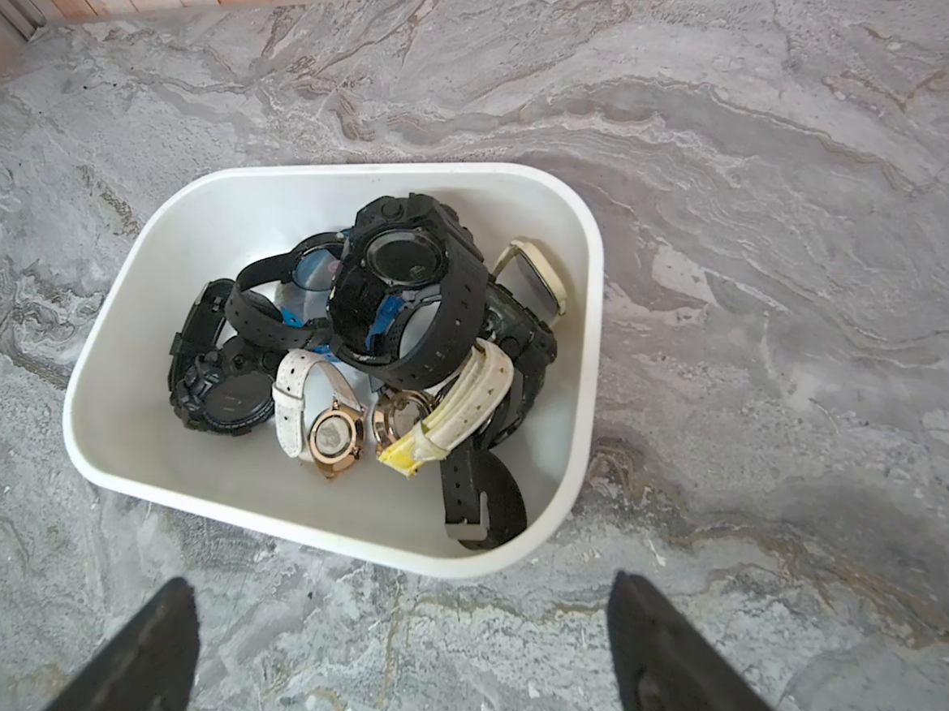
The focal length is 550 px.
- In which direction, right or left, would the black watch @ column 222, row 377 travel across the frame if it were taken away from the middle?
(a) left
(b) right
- (a)
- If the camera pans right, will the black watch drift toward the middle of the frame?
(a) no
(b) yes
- (a)
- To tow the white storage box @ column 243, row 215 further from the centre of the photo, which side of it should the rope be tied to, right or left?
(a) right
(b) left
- (b)
